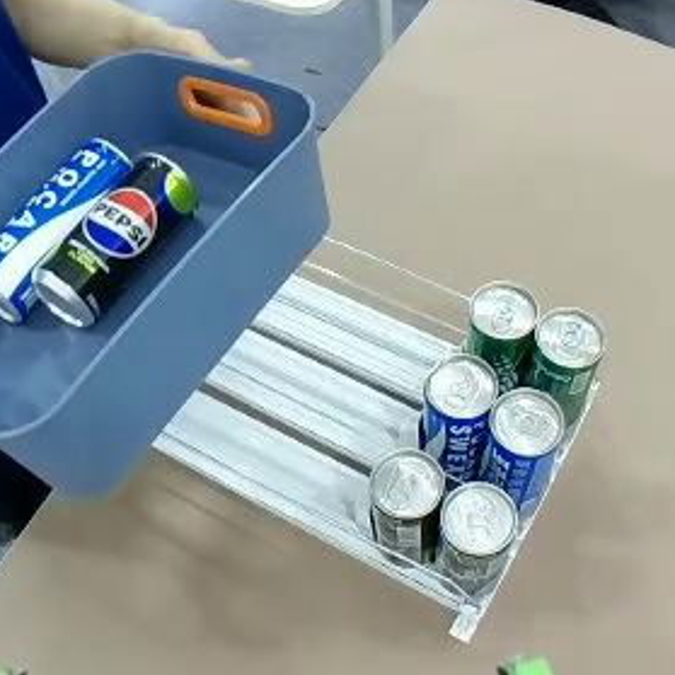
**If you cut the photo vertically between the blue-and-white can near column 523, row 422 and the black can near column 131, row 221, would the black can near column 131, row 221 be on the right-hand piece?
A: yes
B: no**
B

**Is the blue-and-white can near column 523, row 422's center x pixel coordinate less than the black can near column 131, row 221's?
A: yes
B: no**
B

